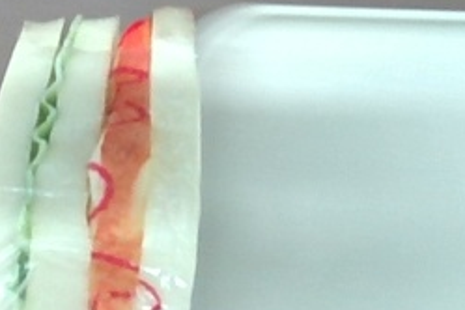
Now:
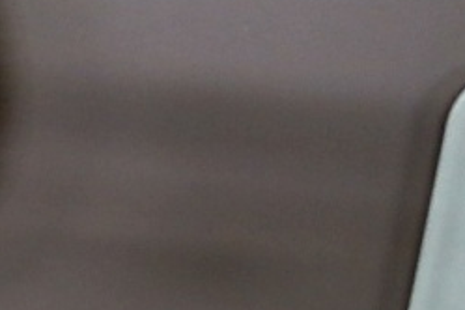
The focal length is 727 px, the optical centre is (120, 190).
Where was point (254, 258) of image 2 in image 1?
out of view
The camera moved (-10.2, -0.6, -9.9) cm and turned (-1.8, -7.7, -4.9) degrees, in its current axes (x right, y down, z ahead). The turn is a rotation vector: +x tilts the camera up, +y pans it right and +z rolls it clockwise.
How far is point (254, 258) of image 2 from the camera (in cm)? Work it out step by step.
Same point in image 1: out of view, so can't triangulate
Depth by eye ≈ 40.9 cm
